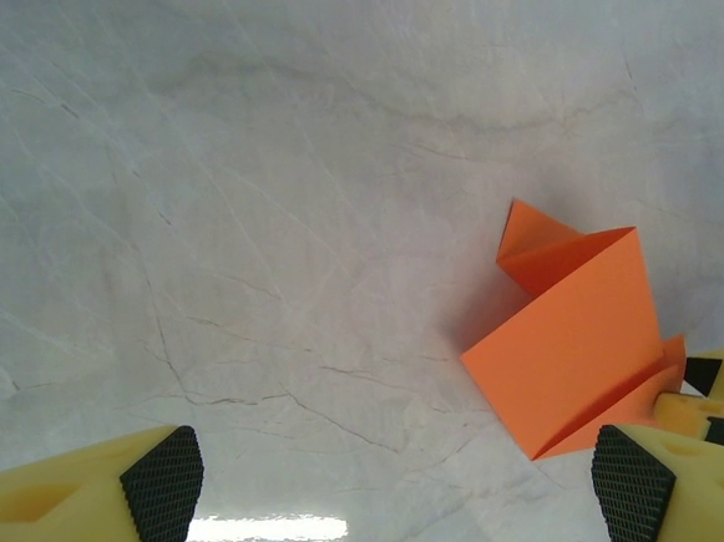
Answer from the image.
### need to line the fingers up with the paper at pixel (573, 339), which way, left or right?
right

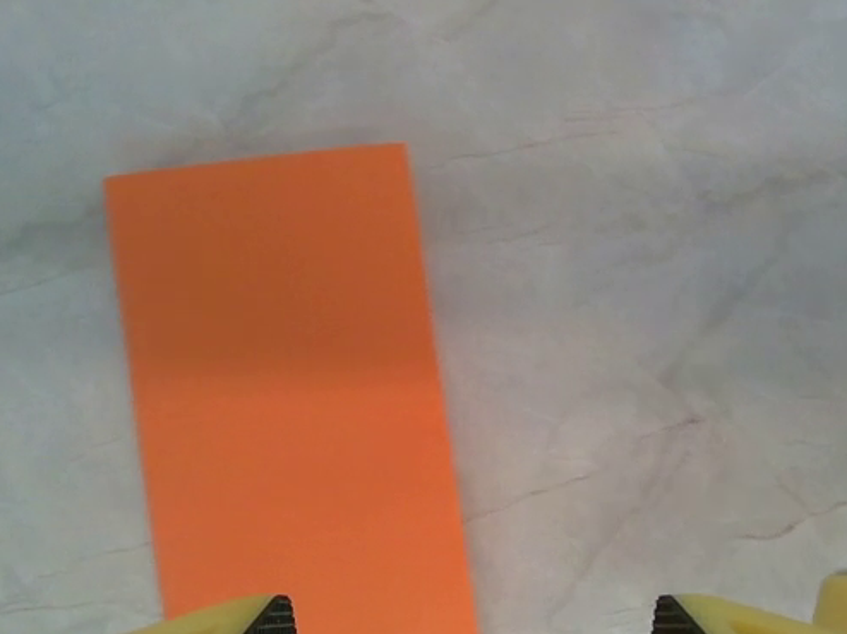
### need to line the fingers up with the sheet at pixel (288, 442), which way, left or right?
left

